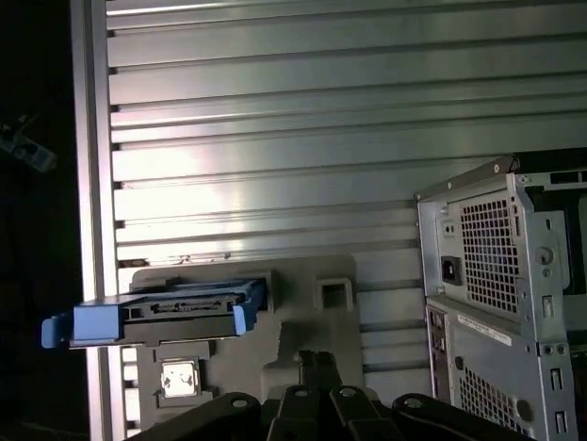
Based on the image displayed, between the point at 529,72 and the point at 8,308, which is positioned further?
the point at 8,308

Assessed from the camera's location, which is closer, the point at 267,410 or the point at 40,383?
the point at 267,410

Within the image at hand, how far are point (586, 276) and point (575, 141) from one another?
23.4cm

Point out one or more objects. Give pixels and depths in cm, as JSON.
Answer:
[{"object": "computer case", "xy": [498, 277], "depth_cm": 25.0}, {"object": "ribbed bench", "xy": [273, 135], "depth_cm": 37.9}]

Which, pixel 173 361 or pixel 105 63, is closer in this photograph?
pixel 173 361

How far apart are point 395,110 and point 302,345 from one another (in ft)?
0.83

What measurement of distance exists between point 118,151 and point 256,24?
19.4cm

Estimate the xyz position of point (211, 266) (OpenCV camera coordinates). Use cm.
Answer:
(-8.1, 4.5, 36.9)

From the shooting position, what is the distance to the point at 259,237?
37.4cm

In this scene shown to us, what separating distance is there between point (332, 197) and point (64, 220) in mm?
1148

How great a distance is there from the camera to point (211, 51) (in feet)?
1.26

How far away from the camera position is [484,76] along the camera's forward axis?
382 millimetres

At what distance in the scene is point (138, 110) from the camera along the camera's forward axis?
15.01 inches

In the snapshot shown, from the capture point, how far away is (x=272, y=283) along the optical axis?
33.4 cm

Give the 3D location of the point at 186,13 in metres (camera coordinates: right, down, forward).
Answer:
(-0.112, -0.215, 0.386)

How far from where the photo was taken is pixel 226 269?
369mm

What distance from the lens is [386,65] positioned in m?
0.38

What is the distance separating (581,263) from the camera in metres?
0.20
